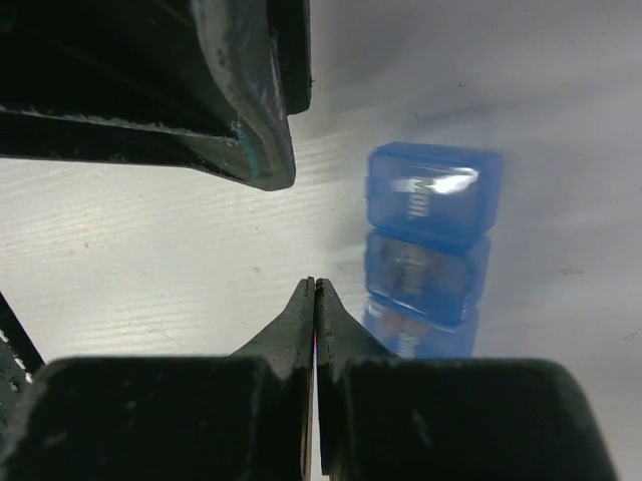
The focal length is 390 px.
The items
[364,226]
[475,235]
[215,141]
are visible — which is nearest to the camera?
[215,141]

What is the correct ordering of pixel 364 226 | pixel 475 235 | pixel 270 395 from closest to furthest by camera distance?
pixel 270 395 → pixel 475 235 → pixel 364 226

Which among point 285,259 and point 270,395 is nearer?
point 270,395

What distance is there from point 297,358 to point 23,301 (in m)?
0.206

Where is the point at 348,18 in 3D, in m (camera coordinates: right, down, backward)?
(0.009, -0.072, -0.125)

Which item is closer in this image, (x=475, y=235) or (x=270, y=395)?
(x=270, y=395)

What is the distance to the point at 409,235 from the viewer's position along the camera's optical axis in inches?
5.14

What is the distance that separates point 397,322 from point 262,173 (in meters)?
0.076

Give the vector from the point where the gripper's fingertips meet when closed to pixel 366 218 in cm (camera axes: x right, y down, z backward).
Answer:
(2.0, -2.6, -0.3)

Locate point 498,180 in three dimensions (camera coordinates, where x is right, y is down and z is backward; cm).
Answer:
(6.0, -2.1, -13.1)

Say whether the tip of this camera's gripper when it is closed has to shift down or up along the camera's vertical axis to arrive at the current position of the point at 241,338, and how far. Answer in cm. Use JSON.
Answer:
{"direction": "down", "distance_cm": 3.0}

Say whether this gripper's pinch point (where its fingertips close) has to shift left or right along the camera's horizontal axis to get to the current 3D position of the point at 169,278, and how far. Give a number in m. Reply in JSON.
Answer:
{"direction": "left", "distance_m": 0.070}

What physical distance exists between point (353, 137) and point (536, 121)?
60 millimetres

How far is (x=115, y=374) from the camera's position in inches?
1.34

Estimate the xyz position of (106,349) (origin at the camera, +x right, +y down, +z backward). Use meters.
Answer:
(-0.118, 0.059, -0.214)

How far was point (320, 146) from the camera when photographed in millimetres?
144

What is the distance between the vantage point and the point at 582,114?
0.124m

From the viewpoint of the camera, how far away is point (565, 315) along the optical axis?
0.506 ft

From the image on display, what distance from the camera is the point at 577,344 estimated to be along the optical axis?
15.9 cm

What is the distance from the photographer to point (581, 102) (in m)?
0.123

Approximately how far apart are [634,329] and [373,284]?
0.344 ft

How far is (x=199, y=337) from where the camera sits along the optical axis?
0.196m

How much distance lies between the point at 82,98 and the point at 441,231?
3.93 inches

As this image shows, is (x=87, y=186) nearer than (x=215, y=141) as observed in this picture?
No

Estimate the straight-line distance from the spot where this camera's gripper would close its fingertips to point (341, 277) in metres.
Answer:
0.020

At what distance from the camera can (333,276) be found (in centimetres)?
16.7

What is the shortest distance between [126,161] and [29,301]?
0.169m
